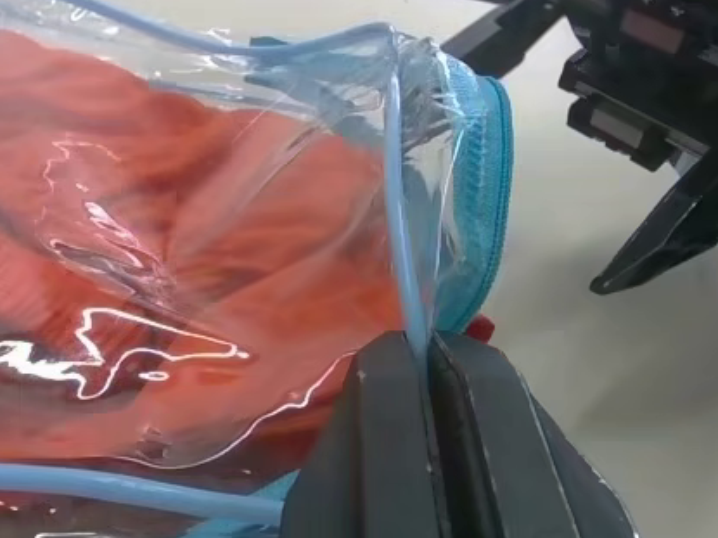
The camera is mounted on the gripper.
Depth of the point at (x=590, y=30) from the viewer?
The point at (x=590, y=30) sits about 22.1 cm away.
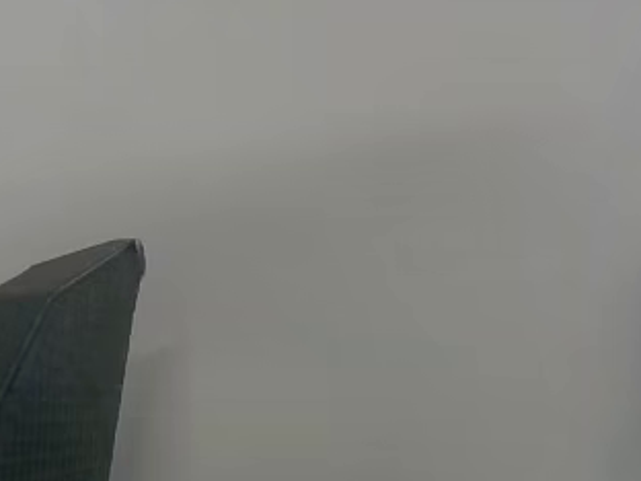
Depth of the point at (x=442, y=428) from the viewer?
The point at (x=442, y=428) sits about 10.2 cm away.
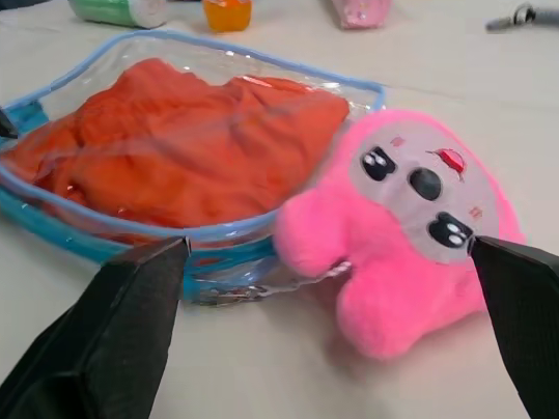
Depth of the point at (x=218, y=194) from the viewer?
The point at (x=218, y=194) sits about 21.0 cm away.
